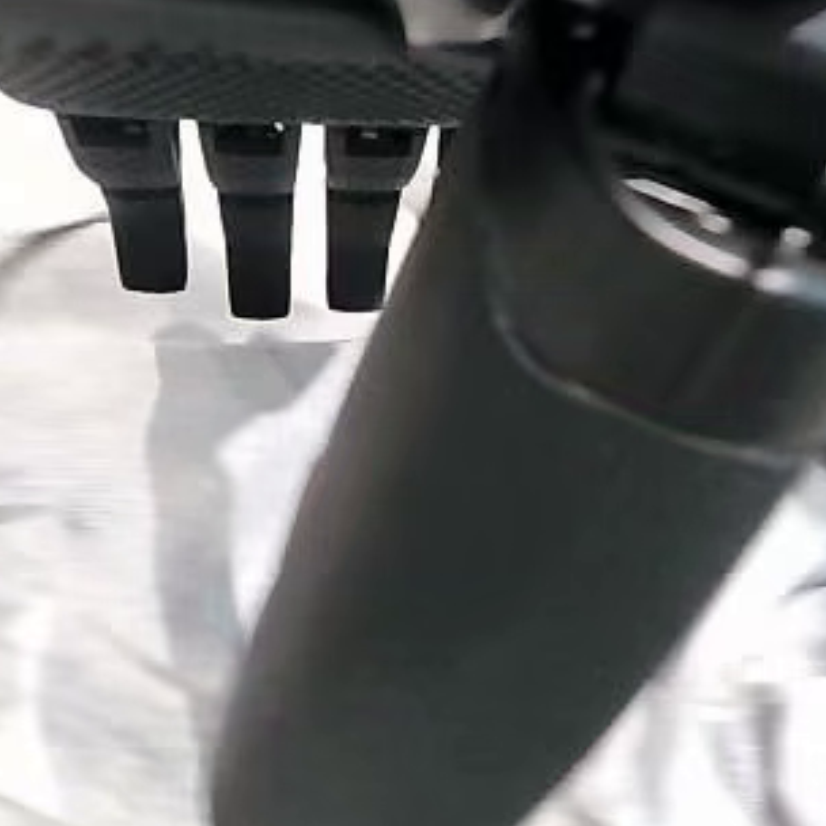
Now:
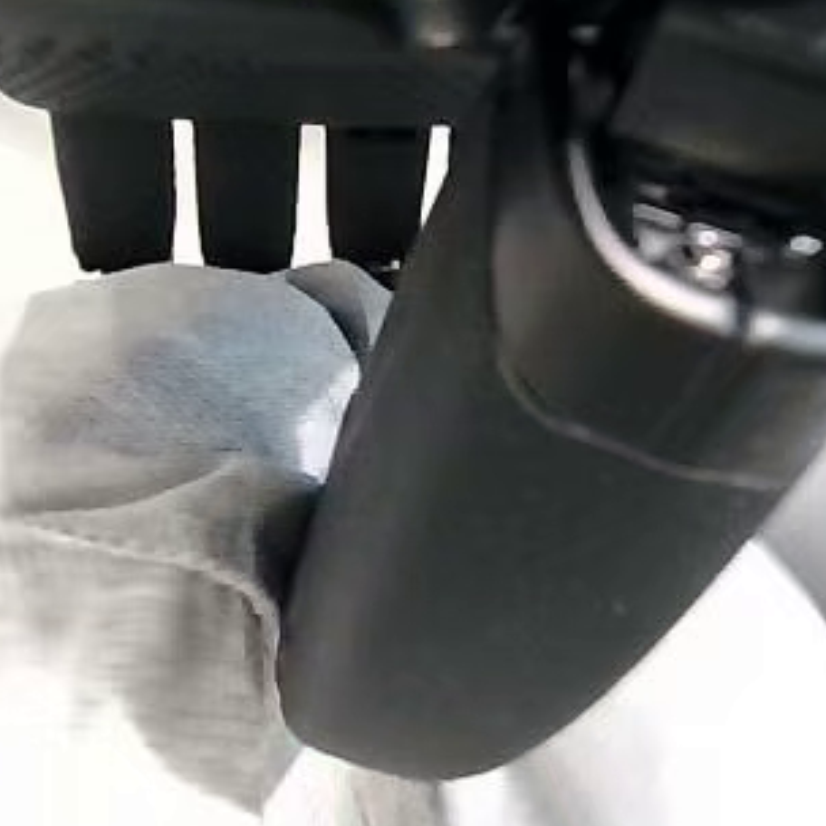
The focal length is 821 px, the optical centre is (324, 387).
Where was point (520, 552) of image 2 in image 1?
on the gripper
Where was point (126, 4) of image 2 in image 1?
on the gripper
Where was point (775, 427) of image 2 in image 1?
on the gripper
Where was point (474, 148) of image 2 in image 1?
on the gripper
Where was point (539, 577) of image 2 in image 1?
on the gripper
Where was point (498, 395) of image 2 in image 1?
on the gripper
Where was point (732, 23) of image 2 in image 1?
on the gripper
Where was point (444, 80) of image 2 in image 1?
on the gripper
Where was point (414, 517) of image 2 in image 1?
on the gripper
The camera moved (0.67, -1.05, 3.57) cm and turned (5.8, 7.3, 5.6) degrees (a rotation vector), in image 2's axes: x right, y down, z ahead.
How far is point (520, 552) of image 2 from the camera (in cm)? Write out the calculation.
Same point in image 1: it moves with the camera, so can't triangulate
Depth by eye: about 7.4 cm
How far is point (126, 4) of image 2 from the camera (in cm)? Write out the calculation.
Same point in image 1: it moves with the camera, so can't triangulate
Depth by eye: about 5.4 cm
